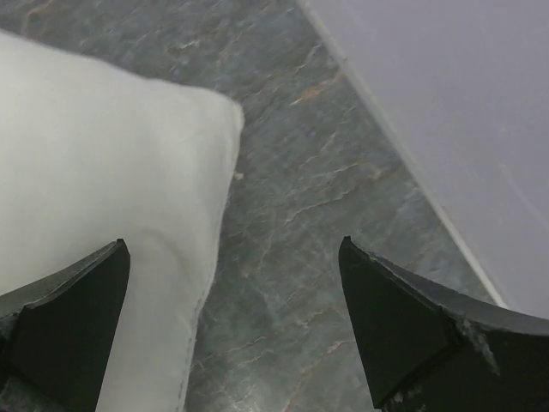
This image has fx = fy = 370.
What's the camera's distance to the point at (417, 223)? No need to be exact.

~34 centimetres

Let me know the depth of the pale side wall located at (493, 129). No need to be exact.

~31 centimetres

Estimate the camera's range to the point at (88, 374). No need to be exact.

~11 centimetres

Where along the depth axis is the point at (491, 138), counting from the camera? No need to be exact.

~31 centimetres

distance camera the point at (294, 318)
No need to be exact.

~29 centimetres

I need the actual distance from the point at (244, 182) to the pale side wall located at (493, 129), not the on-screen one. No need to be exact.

~20 centimetres

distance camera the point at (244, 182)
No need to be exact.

~32 centimetres

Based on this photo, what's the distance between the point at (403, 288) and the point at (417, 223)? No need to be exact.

~26 centimetres

